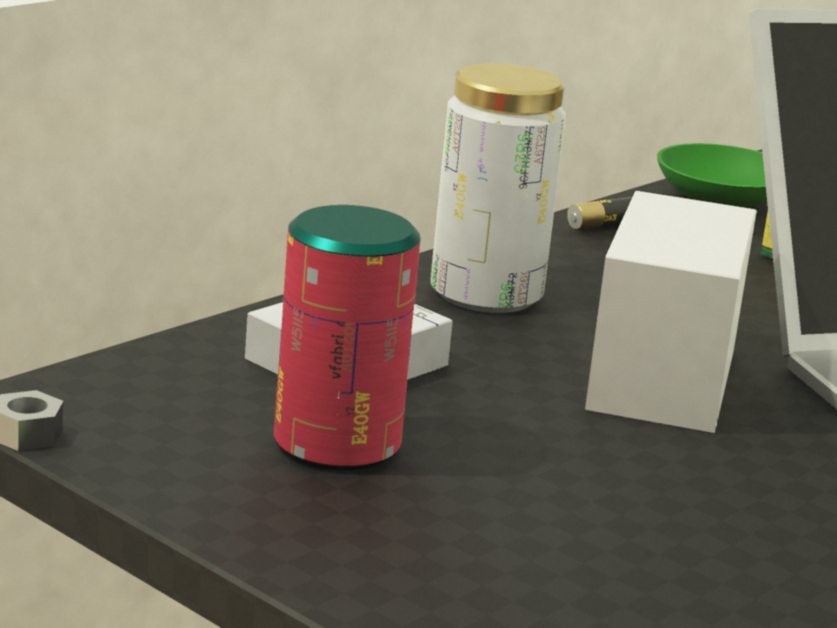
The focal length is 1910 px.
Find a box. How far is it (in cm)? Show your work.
Pixel: (670, 311)
Opposite edges: (600, 299), (738, 322)
Apparent size = sqrt((738 - 600)**2 + (322 - 299)**2) = 140 px
True size ~ 7.5 cm
Depth = focal length * true size / apparent size = 1910 * 7.5 / 140 = 102.3 cm
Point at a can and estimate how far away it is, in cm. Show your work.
Pixel: (345, 336)
Opposite edges: (338, 469), (356, 205)
Apparent size = sqrt((356 - 338)**2 + (469 - 205)**2) = 265 px
True size ~ 13.3 cm
Depth = focal length * true size / apparent size = 1910 * 13.3 / 265 = 95.9 cm
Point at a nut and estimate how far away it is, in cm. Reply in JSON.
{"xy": [30, 420], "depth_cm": 94.9}
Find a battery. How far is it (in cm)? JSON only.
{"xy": [597, 213], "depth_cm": 134.2}
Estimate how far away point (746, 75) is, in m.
2.087
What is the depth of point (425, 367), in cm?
108.4
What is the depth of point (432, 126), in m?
1.701
